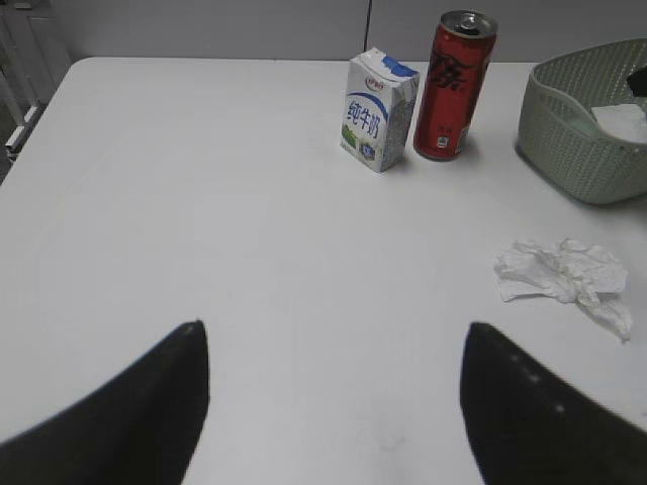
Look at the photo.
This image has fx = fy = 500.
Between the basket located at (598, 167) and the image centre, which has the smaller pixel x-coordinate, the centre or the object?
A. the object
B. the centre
B
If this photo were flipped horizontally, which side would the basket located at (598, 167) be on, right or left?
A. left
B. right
A
